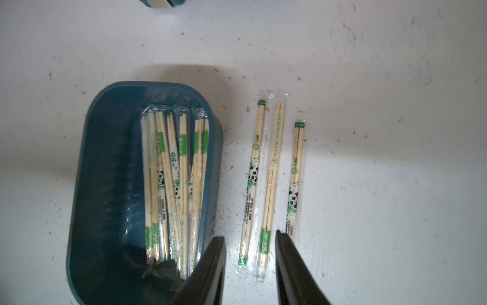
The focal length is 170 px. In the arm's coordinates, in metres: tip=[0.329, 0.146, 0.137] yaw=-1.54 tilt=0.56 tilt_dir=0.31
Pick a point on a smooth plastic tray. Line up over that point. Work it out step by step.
Smooth plastic tray: at (105, 257)
Spot straight below the gripper: (264, 200)
Gap right in the image ≈ -0.216 m
Gap up in the image ≈ -0.077 m
Image right, in the arm's axes = (cos(yaw), sin(yaw)) = (cos(-1.54), sin(-1.54)) = (0.031, -1.000)
Image up, in the arm's axes = (-sin(yaw), cos(yaw)) = (1.000, 0.031)
Move = gap right * image right + gap up * image up = -0.216 * (0.031, -1.000) + (-0.077) * (1.000, 0.031) = (-0.084, 0.214) m
Target = tip + move = (0.329, 0.146) + (-0.084, 0.214) = (0.245, 0.360) m
Length of the move = sqrt((-0.084)^2 + 0.214^2) = 0.230 m
Lined up before the move (within 0.02 m)? 0.230 >= 0.02, so no
